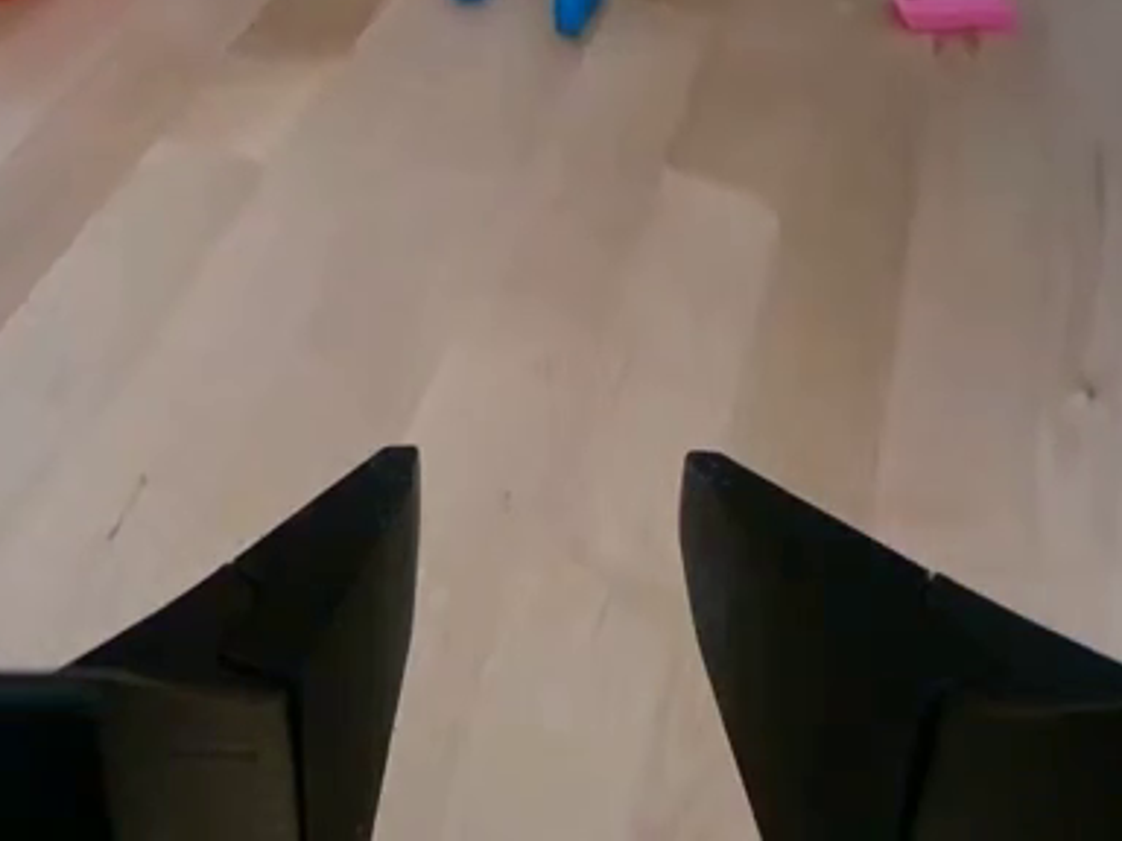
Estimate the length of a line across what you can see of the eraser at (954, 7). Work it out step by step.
Actual span ≈ 5.3 cm
Edge pixels: (892, 7), (1012, 7)
Span in pixels = 1012 − 892 = 120 px
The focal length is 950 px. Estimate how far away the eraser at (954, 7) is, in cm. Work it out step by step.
Distance from the camera = focal length × actual span ÷ span in pixels = 950 × 5.3 ÷ 120 = 42.0 cm
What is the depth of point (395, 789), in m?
0.238
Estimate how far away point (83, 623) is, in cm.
26.0
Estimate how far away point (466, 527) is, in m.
0.279
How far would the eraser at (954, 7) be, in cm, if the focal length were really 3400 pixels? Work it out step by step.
Distance from the camera = focal length × actual span ÷ span in pixels = 3400 × 5.3 ÷ 120 = 150.2 cm
